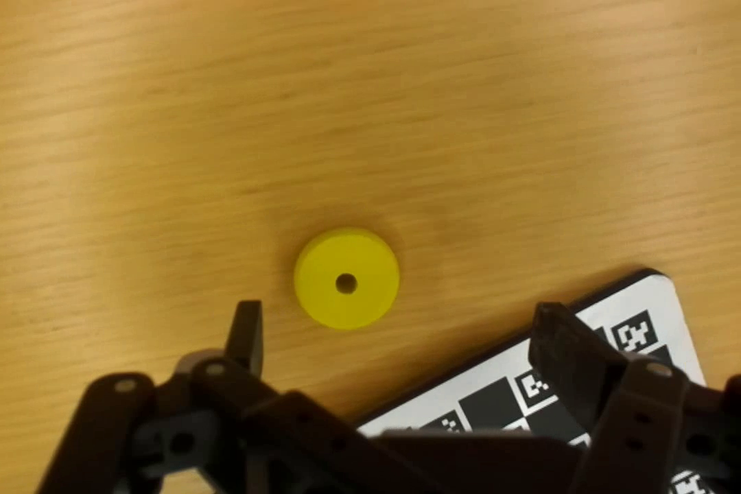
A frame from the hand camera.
With columns numbered from the left edge, is the column shift that would bring the checkered board at x=492, y=395 to the centre negative or positive? negative
Would panning the wrist camera slightly right bring the checkered board at x=492, y=395 nearer the image centre? yes
